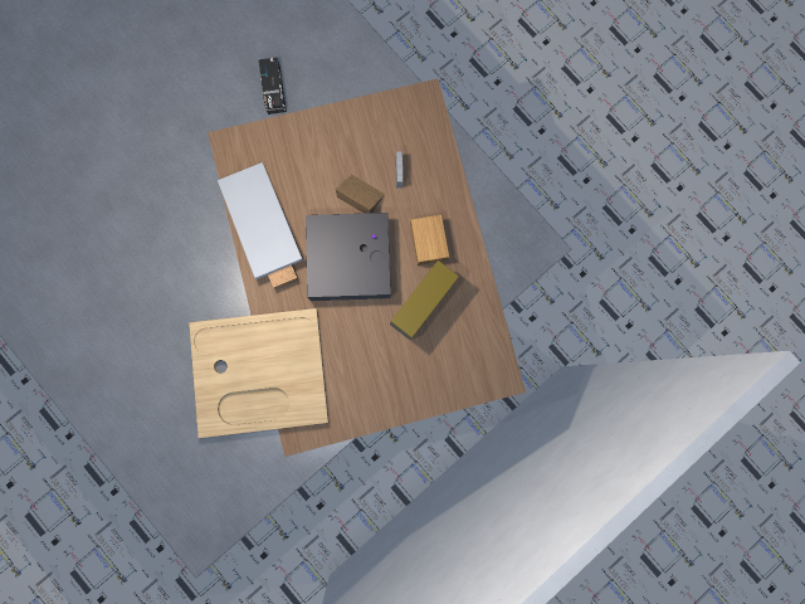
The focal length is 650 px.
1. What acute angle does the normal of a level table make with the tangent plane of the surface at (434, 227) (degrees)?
90 deg.
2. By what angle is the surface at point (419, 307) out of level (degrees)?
0 deg.
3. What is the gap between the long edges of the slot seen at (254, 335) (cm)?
4.4 cm.
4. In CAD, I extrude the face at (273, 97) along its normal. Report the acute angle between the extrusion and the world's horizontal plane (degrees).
90 deg.
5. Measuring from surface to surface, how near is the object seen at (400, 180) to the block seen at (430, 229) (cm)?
6.8 cm.
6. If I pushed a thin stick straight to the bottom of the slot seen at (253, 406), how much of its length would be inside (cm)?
1.1 cm.
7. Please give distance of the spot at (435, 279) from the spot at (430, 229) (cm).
9.9 cm.
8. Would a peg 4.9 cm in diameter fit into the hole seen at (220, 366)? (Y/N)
N.
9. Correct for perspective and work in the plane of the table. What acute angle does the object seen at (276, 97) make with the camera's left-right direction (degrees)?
81 deg.
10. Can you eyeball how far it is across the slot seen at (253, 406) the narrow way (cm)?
5.5 cm.
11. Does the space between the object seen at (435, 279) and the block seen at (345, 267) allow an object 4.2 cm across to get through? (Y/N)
N.
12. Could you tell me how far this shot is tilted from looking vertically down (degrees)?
7 deg.
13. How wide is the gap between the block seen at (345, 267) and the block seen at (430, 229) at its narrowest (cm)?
4.0 cm.
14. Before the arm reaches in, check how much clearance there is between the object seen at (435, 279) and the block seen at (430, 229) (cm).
0.8 cm.
